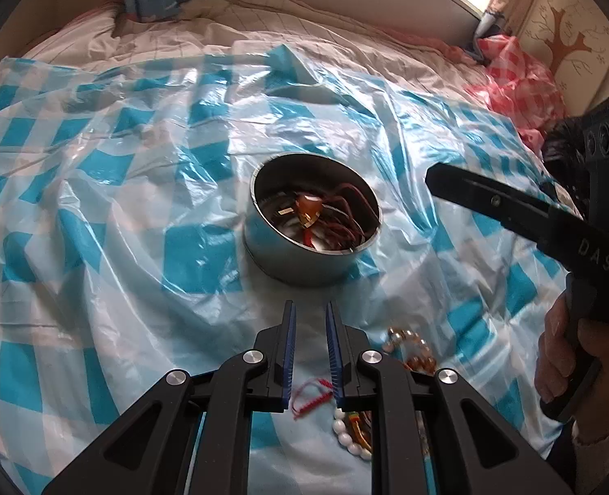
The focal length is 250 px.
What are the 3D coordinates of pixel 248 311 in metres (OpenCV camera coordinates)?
(-0.036, 0.041, 0.156)

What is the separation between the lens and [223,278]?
6.49 inches

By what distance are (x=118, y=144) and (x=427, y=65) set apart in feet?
3.316

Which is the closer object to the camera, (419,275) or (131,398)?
(131,398)

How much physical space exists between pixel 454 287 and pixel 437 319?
0.042 meters

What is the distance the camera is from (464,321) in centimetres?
19.0

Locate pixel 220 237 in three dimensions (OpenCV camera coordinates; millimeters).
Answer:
(-63, -8, 180)

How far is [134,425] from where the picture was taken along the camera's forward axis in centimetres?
4.3

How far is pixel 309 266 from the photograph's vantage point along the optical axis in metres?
0.162

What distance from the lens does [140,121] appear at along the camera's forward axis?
0.238 meters

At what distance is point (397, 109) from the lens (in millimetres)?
384

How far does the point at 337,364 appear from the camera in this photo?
7.7 cm

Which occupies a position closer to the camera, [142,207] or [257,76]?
[142,207]

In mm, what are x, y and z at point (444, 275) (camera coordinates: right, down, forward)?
(131, 26, 209)

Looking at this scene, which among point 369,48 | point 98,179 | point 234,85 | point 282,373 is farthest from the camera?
point 369,48

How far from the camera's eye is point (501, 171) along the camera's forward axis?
356mm

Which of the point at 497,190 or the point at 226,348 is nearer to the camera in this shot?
the point at 497,190

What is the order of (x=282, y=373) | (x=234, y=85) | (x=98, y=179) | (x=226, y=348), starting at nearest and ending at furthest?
1. (x=282, y=373)
2. (x=226, y=348)
3. (x=98, y=179)
4. (x=234, y=85)

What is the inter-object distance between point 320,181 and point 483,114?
2.295ft

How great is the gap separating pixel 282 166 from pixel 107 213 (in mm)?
148

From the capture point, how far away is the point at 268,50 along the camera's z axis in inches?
14.41

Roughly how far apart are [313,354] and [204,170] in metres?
0.183

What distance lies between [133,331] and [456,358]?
0.247 metres
